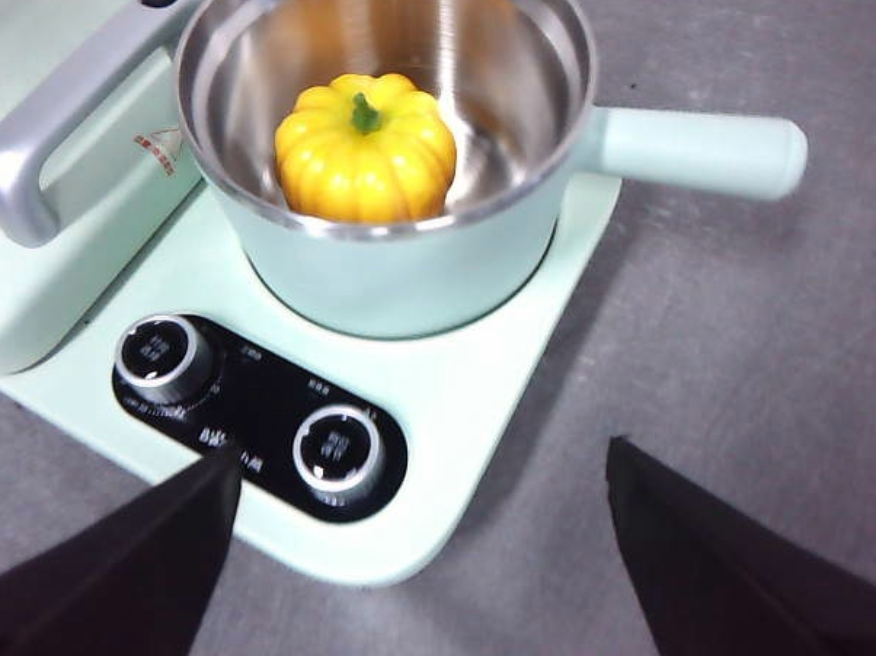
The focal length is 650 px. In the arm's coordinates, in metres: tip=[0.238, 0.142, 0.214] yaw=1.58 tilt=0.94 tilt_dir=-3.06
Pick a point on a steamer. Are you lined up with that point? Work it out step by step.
Steamer: pixel (383, 269)
Where the gripper would land, going straight down: (464, 610)
Offset right in the image ≈ -0.021 m
Offset up in the image ≈ 0.092 m
Image right, in the arm's axes = (cos(yaw), sin(yaw)) = (cos(1.58), sin(1.58)) = (-0.009, 1.000)
Image up, in the arm's axes = (-sin(yaw), cos(yaw)) = (-1.000, -0.009)
Move = offset right × image right + offset up × image up = -0.021 × (-0.009, 1.000) + 0.092 × (-1.000, -0.009) = (-0.092, -0.022) m
Target = tip + move = (0.238, 0.142) + (-0.092, -0.022) = (0.146, 0.120) m
Distance to move = √((-0.092)² + (-0.022)²) = 0.095 m
Lined up (within 0.02 m)? 0.095 ≥ 0.02, so no
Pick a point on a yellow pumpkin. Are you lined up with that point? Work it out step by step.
Yellow pumpkin: pixel (364, 149)
Where the gripper would land, going straight down: (464, 610)
Offset right in the image ≈ -0.032 m
Offset up in the image ≈ 0.156 m
Image right, in the arm's axes = (cos(yaw), sin(yaw)) = (cos(1.58), sin(1.58)) = (-0.009, 1.000)
Image up, in the arm's axes = (-sin(yaw), cos(yaw)) = (-1.000, -0.009)
Move = offset right × image right + offset up × image up = -0.032 × (-0.009, 1.000) + 0.156 × (-1.000, -0.009) = (-0.156, -0.033) m
Target = tip + move = (0.238, 0.142) + (-0.156, -0.033) = (0.082, 0.109) m
Distance to move = √((-0.156)² + (-0.033)²) = 0.159 m
Lined up (within 0.02 m)? 0.159 ≥ 0.02, so no
